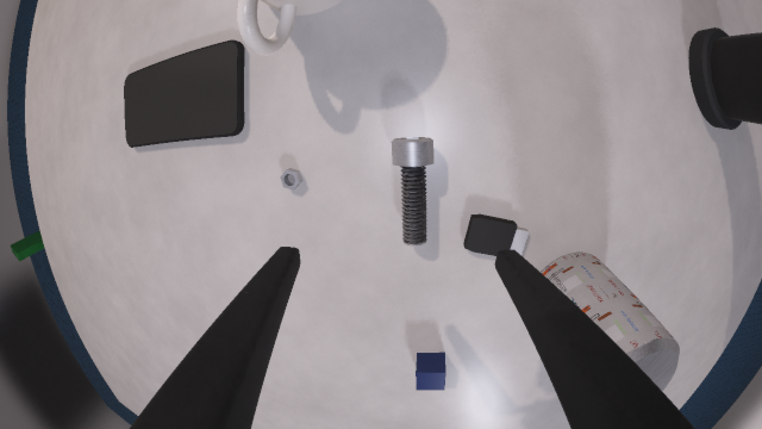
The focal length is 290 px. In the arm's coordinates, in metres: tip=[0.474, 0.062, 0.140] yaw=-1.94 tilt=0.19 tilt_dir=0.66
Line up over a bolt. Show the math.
Bolt: at (413, 185)
Spot straight below the gripper: (411, 195)
Error right in the picture ≈ 0.001 m
Error up in the picture ≈ 0.007 m
Picture right, in the arm's axes = (cos(yaw), sin(yaw)) = (cos(-1.94), sin(-1.94)) = (-0.361, -0.933)
Picture up, in the arm's axes = (-sin(yaw), cos(yaw)) = (0.933, -0.361)
Move = error right × picture right + error up × picture up = 0.001 × (-0.361, -0.933) + 0.007 × (0.933, -0.361) = (0.006, -0.003) m
Goal = tip + move = (0.474, 0.062) + (0.006, -0.003) = (0.480, 0.059) m
Length of the move = √(0.006² + (-0.003)²) = 0.007 m
Already lined up (within 0.02 m)? 0.007 < 0.02, so yes
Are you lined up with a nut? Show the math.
Nut: at (286, 180)
Spot straight below the gripper: (411, 195)
Error right in the picture ≈ -0.087 m
Error up in the picture ≈ 0.002 m
Picture right, in the arm's axes = (cos(yaw), sin(yaw)) = (cos(-1.94), sin(-1.94)) = (-0.361, -0.933)
Picture up, in the arm's axes = (-sin(yaw), cos(yaw)) = (0.933, -0.361)
Move = error right × picture right + error up × picture up = -0.087 × (-0.361, -0.933) + 0.002 × (0.933, -0.361) = (0.033, 0.080) m
Goal = tip + move = (0.474, 0.062) + (0.033, 0.080) = (0.507, 0.142) m
Length of the move = √(0.033² + 0.080²) = 0.087 m
Lined up (within 0.02 m)? 0.087 ≥ 0.02, so no
